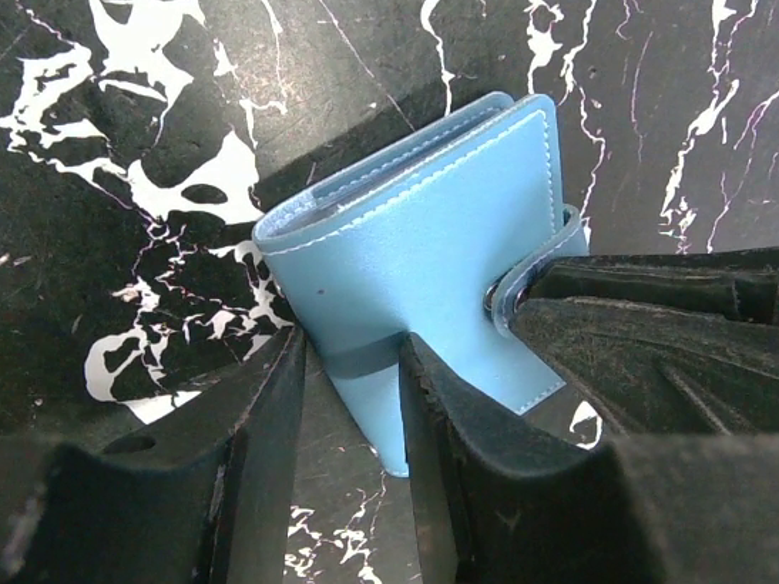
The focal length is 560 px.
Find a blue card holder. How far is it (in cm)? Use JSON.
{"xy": [422, 240], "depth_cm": 13.4}
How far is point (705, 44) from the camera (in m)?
0.168
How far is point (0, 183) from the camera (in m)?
0.107
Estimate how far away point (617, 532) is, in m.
0.031
